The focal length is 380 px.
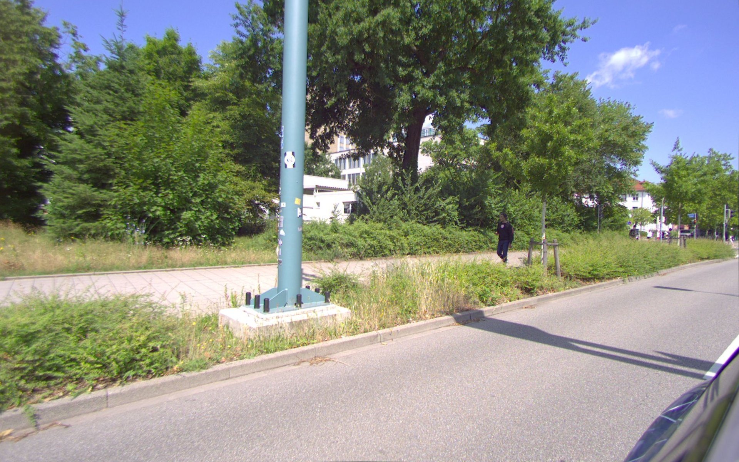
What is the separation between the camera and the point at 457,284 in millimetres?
7152

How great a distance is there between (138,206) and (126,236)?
1332 mm

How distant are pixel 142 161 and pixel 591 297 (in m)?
13.1

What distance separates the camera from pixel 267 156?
21278mm

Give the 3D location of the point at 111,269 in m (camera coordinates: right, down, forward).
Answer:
(-5.87, 0.96, 8.84)

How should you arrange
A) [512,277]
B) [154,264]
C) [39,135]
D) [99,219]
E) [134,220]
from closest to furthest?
[512,277] → [154,264] → [99,219] → [134,220] → [39,135]

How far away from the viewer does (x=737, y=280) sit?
38.3 feet

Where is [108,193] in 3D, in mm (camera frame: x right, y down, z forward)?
(-8105, -1012, 12088)

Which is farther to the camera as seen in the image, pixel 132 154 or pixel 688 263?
pixel 688 263

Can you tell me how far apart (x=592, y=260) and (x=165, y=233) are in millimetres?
12402

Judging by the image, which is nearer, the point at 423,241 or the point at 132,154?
the point at 132,154

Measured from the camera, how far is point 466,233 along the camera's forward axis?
1712 centimetres

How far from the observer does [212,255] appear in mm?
10895

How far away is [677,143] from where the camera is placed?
62.0 ft

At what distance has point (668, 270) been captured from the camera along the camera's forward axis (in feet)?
45.4

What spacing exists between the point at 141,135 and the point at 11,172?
831 centimetres

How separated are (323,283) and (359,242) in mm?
6542

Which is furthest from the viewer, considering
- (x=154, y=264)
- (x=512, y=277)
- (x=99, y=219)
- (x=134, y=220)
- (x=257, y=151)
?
(x=257, y=151)

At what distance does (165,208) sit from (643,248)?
51.4 ft

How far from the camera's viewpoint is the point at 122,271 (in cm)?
865

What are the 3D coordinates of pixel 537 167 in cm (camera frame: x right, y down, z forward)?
(410, -135, 909)

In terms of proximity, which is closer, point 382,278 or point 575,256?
point 382,278

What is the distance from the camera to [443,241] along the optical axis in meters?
15.8
